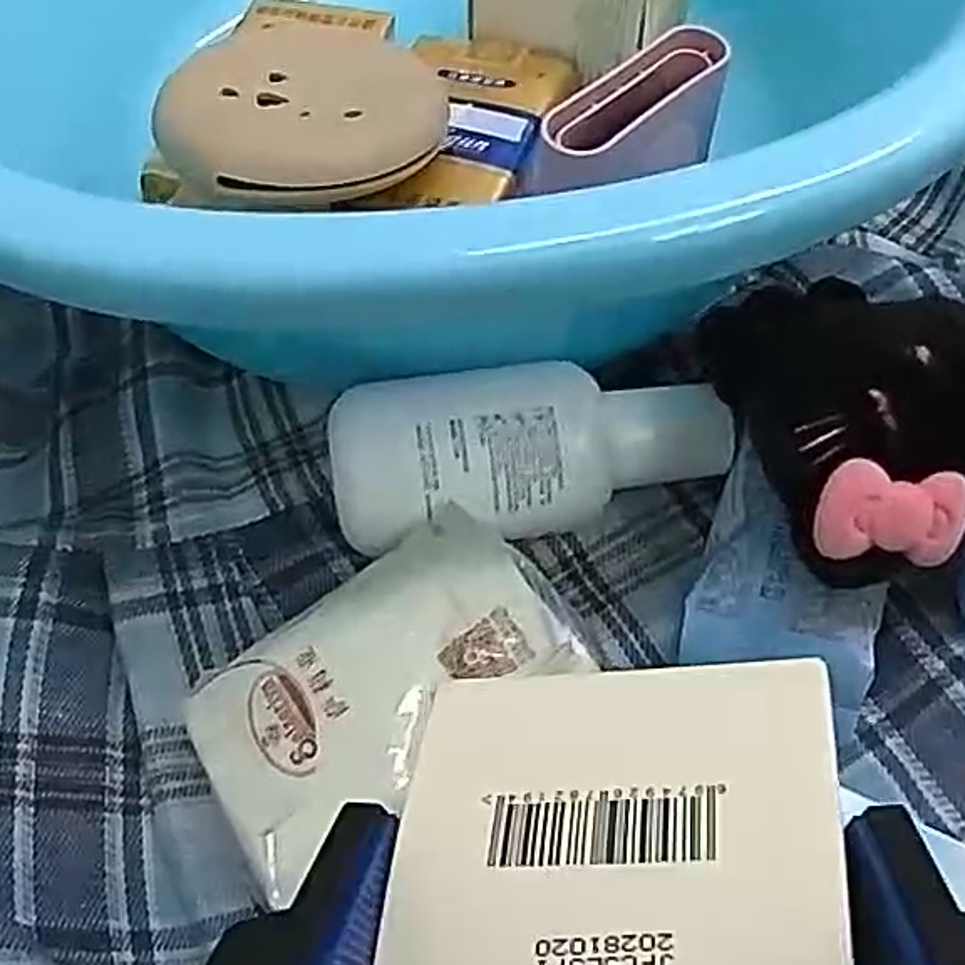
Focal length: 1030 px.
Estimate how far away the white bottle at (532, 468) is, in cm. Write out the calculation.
Real size: about 3.8 cm
Edges: (521, 363), (540, 537)
Size in the image = sqrt((540 - 521)^2 + (537 - 363)^2) = 175 px
Depth = focal length * real size / size in the image = 1030 * 3.8 / 175 = 22.4 cm
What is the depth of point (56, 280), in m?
0.142
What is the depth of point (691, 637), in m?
0.212
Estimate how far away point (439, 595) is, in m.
0.191
